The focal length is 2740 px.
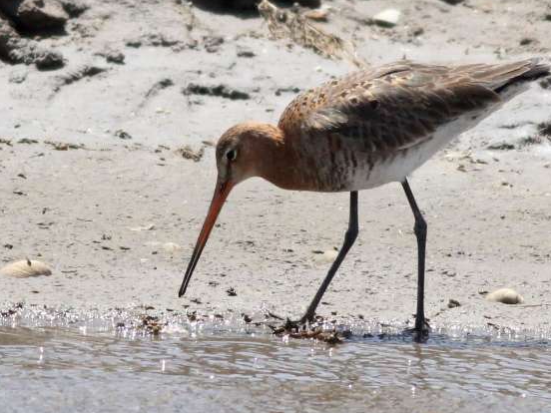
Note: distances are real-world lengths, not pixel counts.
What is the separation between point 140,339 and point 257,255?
7.79 ft

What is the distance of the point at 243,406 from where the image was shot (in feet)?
32.8

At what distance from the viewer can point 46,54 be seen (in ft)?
59.1

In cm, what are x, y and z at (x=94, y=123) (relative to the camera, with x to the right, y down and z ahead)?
(-113, -52, 1720)

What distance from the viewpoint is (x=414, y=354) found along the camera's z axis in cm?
1175

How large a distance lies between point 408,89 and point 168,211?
7.92ft

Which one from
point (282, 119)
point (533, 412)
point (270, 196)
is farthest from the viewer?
point (270, 196)

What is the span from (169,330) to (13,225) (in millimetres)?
2439

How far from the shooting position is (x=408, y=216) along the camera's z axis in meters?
15.3

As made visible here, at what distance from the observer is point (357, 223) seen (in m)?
13.7

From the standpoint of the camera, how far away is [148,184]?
15780mm

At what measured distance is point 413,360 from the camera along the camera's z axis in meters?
11.6

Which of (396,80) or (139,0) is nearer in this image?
(396,80)

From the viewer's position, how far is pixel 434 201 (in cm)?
1574

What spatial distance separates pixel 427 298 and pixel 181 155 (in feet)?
11.8

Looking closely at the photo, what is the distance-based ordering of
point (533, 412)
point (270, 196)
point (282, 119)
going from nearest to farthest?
point (533, 412), point (282, 119), point (270, 196)

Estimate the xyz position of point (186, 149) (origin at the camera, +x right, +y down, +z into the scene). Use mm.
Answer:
(-544, -350, 16732)

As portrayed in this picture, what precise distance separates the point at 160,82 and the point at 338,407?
808 cm

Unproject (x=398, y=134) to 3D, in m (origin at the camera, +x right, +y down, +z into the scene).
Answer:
(0.58, -0.34, 12.86)

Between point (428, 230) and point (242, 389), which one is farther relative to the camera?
point (428, 230)

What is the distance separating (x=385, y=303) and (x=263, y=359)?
2024 mm

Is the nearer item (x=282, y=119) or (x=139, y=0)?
(x=282, y=119)

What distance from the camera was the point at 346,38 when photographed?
19427 millimetres
